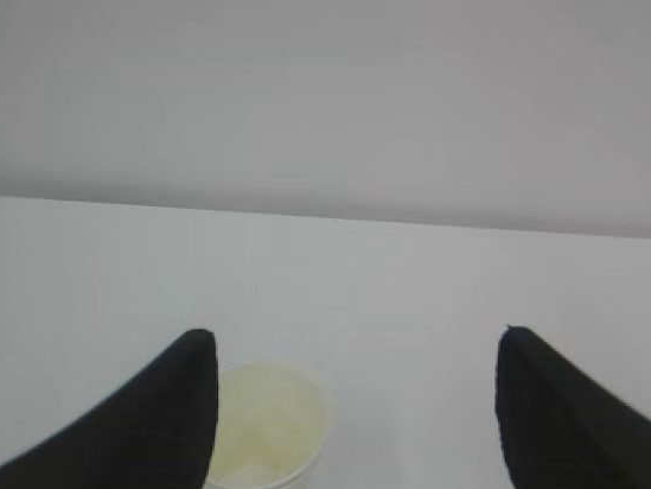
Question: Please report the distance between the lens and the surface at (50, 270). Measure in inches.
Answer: 19.5 inches.

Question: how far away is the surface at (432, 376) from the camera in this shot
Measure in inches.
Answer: 17.0 inches.

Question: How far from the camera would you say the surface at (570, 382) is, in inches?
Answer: 3.6 inches.

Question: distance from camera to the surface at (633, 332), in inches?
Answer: 19.2 inches.

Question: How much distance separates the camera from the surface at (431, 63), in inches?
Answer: 20.2 inches.

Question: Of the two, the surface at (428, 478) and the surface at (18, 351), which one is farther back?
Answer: The surface at (18, 351).

